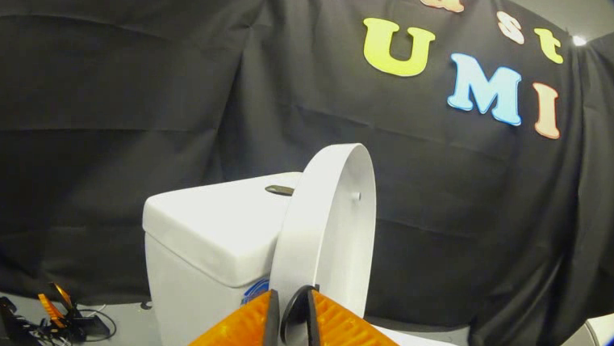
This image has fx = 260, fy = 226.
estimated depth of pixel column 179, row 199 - 23.9 centimetres
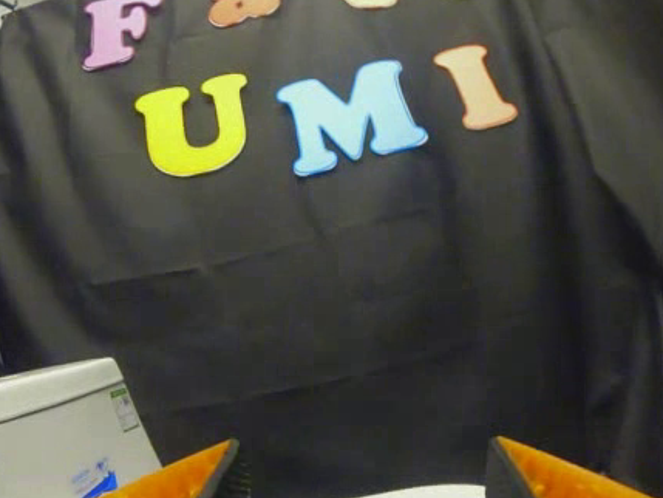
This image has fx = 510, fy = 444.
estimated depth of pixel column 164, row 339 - 125.2 centimetres
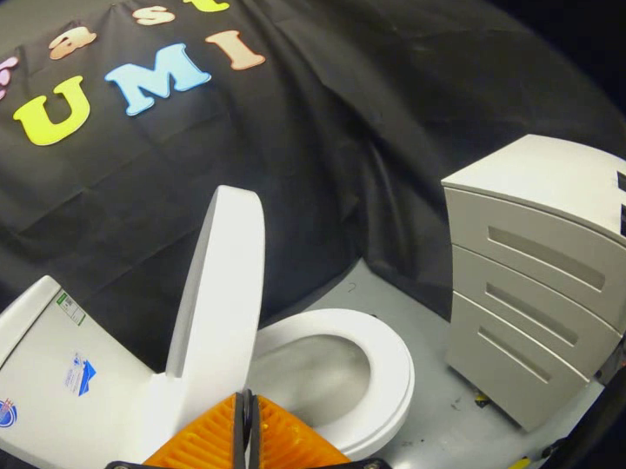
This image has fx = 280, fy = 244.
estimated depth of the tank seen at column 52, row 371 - 22.3 centimetres
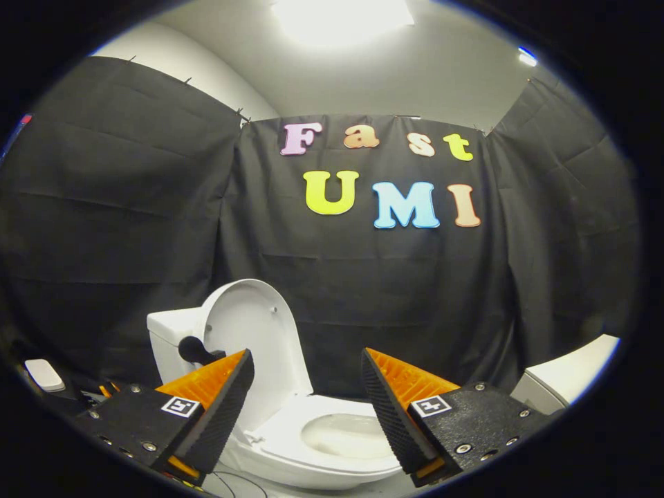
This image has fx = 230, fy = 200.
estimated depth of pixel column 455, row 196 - 122.3 centimetres
